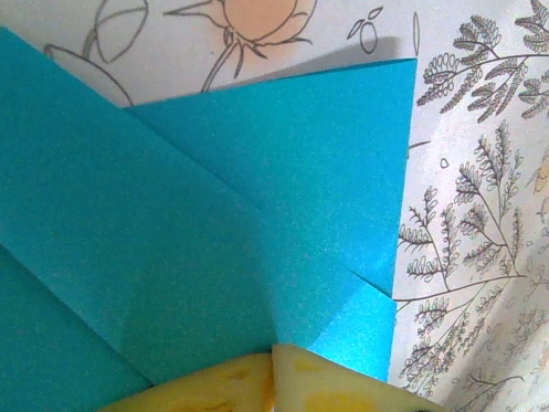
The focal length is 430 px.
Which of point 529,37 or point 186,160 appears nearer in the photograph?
point 186,160

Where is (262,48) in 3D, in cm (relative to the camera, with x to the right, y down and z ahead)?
(-0.2, -2.5, 6.7)

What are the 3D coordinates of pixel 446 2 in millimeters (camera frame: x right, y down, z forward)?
(37, -43, 93)

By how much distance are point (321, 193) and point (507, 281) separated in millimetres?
120

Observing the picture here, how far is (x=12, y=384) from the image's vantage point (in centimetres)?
5.9

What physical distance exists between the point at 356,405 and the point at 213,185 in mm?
43

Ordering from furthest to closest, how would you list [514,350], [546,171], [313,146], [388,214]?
[514,350]
[546,171]
[388,214]
[313,146]

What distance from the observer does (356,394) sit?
0.070 m

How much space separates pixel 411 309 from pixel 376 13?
82mm

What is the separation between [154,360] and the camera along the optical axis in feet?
0.236

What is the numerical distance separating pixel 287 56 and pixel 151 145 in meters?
0.027

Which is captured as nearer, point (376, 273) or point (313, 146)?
point (313, 146)

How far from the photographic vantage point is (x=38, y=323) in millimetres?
58

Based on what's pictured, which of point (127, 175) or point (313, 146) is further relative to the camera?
point (313, 146)

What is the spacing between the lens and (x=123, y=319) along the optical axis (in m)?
0.066

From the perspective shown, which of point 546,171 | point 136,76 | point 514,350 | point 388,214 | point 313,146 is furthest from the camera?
point 514,350

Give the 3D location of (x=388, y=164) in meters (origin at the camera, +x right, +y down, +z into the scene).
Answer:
(0.025, -0.009, 0.094)

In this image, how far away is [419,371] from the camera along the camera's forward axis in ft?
0.467

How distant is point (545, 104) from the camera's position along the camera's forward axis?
5.47 inches

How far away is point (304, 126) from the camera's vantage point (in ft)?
0.251

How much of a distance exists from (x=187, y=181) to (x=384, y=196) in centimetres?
5.0

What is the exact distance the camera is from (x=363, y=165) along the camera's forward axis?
0.294 ft

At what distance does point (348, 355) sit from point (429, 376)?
0.059 metres
